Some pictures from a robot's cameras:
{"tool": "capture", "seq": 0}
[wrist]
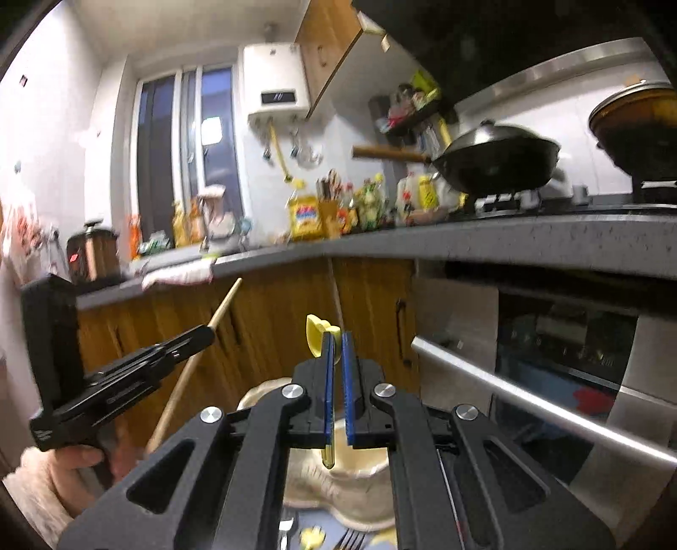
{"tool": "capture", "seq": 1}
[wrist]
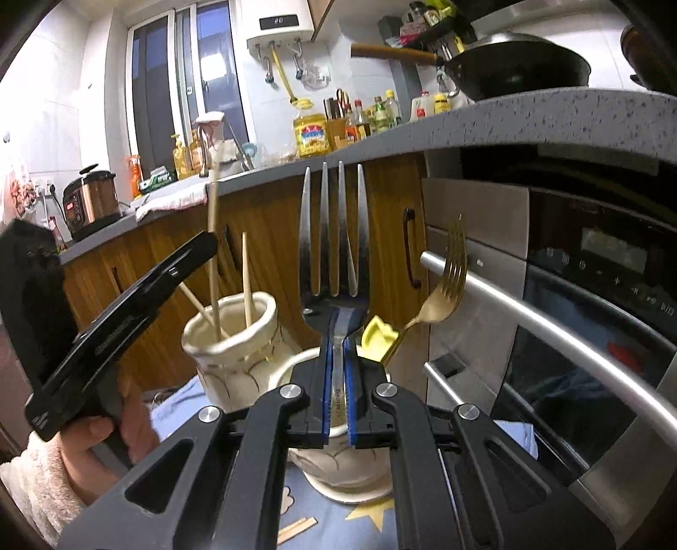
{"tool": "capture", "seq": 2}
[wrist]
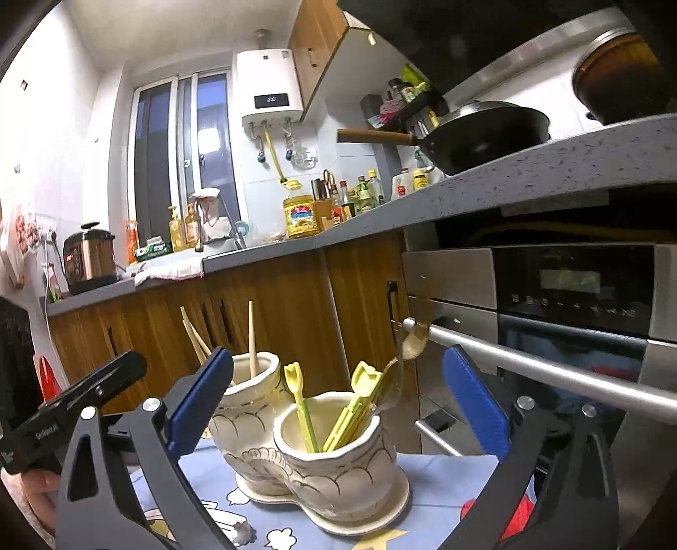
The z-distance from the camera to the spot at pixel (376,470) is 14 cm.
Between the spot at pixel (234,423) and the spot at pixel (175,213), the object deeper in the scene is the spot at pixel (175,213).
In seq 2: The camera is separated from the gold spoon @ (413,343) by 16 cm.
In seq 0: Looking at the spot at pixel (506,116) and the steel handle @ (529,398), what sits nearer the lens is the steel handle @ (529,398).
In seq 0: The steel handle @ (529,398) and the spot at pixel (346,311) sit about 70 cm from each other.
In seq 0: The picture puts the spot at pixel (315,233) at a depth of 125 cm.
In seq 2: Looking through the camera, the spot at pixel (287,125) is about 131 cm away.
